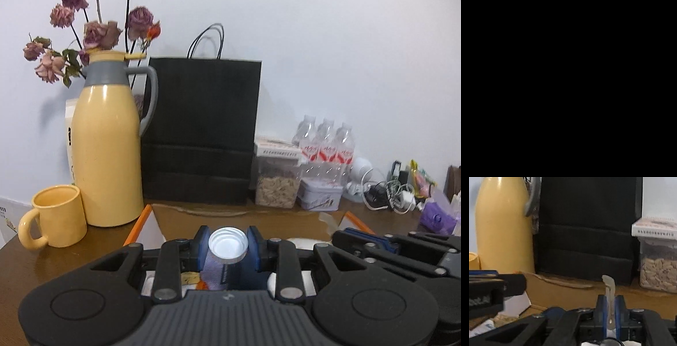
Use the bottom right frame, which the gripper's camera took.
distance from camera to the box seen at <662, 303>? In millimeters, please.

Its depth is about 288 millimeters.

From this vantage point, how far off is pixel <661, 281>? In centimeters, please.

About 43.6 centimeters.

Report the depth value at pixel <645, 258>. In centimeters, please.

The camera is 44.3 centimeters from pixel <645, 258>.

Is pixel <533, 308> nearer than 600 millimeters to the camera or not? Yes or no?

yes

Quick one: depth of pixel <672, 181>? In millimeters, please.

Approximately 476 millimeters.

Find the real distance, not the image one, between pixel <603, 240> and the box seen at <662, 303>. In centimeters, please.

Just about 23.2 centimeters.

